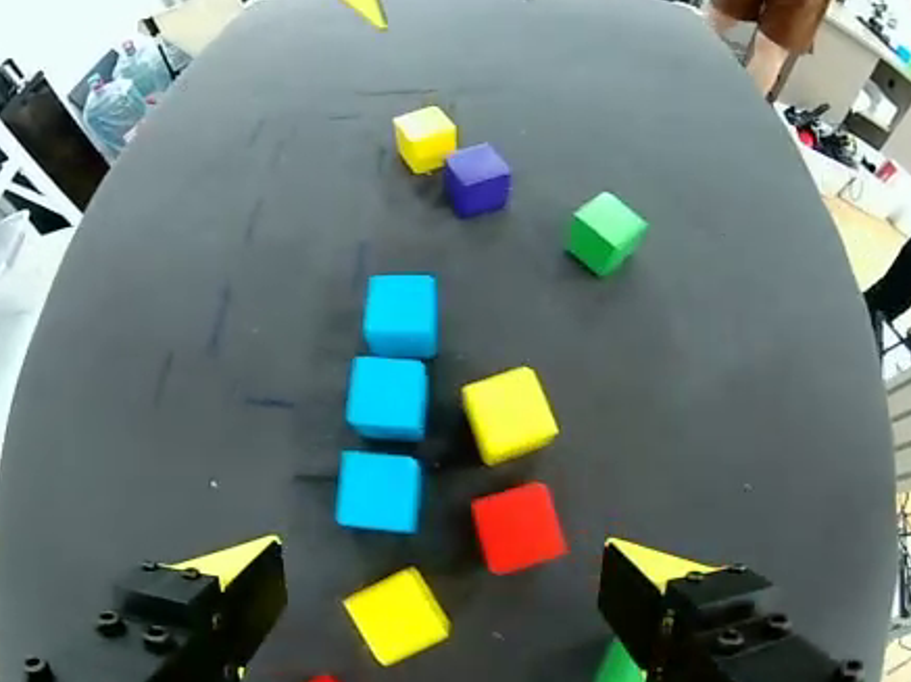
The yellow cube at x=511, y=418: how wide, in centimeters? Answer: 3.4 cm.
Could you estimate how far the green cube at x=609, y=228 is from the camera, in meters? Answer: 0.210 m.
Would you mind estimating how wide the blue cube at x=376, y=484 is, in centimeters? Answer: 3.4 cm.
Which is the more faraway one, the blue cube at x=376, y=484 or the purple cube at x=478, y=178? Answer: The purple cube.
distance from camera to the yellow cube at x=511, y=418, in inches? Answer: 7.1 in.
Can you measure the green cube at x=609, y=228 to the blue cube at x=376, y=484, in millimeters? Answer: 173 mm.
